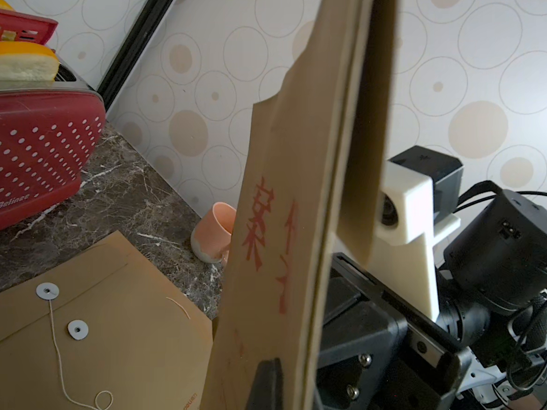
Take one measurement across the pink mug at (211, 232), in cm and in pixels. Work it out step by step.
Physical span ≈ 11.7 cm
Opposite edges: (206, 262), (217, 202)
Span in pixels = √((217 - 206)² + (262 - 202)²) = 61 px
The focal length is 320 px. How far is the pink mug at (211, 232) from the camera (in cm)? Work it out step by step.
Depth = focal length × physical span / span in pixels = 320 × 11.7 / 61 = 61.4 cm
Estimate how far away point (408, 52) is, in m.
0.623
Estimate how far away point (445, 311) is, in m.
0.210
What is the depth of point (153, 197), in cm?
66.7
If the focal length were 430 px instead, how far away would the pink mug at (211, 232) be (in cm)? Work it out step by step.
Depth = focal length × physical span / span in pixels = 430 × 11.7 / 61 = 82.5 cm
